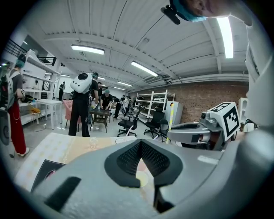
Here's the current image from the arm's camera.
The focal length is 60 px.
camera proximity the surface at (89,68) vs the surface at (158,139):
surface at (158,139)
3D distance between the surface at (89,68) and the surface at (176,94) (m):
5.53
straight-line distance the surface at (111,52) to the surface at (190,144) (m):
3.19
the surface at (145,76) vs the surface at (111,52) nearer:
surface at (111,52)
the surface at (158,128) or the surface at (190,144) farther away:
surface at (158,128)
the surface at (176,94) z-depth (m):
2.98
